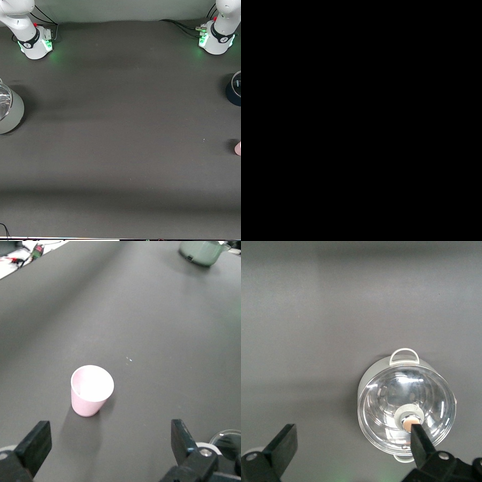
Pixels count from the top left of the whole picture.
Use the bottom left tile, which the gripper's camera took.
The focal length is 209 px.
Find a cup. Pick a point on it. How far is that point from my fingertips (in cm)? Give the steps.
Where the fingertips would meet: at (112, 434), depth: about 16.4 cm
Cup: at (92, 391), depth: about 41.4 cm
Forward = object depth - fingertip depth = 41.4 - 16.4 = 25.0 cm
Right of the fingertips: about -5.6 cm
Down from the fingertips: about 1.0 cm
Total distance = sqrt(forward^2 + right^2 + down^2) = sqrt(25.0^2 + (-5.6)^2 + 1.0^2) = 25.6 cm
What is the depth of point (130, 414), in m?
0.446
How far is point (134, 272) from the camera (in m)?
0.899
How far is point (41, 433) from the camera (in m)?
0.135
